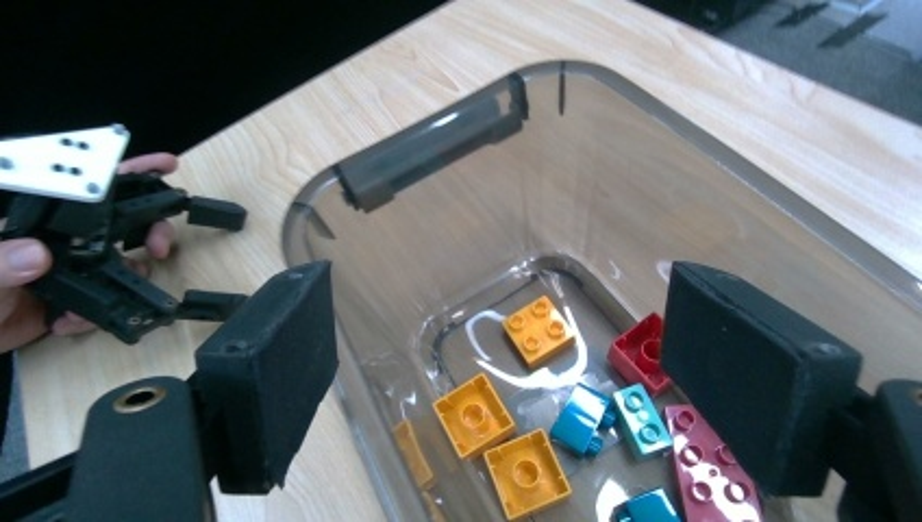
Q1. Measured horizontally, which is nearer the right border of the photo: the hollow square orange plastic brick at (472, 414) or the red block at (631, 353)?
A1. the red block

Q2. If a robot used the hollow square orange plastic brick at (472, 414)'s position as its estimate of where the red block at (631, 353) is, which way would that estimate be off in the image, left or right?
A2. left

